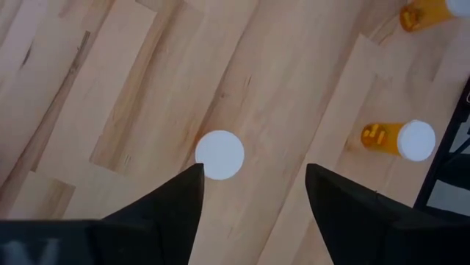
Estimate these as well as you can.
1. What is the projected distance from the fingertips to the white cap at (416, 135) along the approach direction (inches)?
5.9
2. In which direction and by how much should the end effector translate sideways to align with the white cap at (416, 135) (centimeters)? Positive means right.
19.0
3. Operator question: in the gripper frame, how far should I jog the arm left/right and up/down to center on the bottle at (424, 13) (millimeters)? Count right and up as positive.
[223, 97]
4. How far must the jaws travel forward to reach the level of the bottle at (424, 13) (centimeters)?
23.1
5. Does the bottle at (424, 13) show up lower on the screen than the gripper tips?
no
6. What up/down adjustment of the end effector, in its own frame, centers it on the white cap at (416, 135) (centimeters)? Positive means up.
-3.5
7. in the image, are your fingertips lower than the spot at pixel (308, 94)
yes
